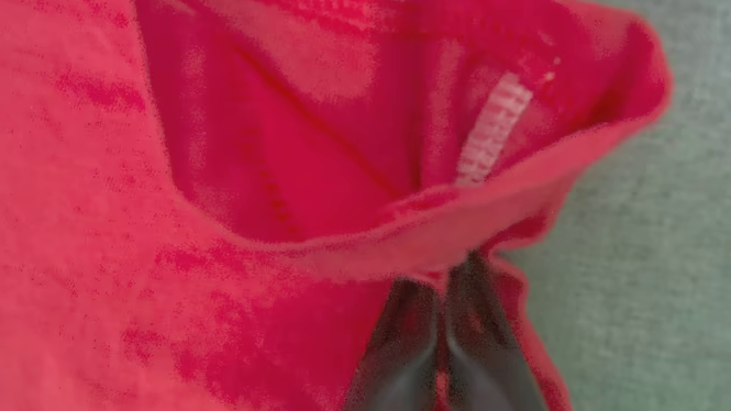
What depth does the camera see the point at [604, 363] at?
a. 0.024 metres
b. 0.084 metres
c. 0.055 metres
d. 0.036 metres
b
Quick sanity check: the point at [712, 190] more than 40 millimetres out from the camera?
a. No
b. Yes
b
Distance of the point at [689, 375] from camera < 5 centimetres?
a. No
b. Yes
a
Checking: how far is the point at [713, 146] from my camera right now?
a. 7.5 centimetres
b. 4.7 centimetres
a
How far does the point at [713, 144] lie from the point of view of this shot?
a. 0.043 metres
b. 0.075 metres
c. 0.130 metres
b
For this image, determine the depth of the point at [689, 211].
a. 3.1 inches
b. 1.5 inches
a
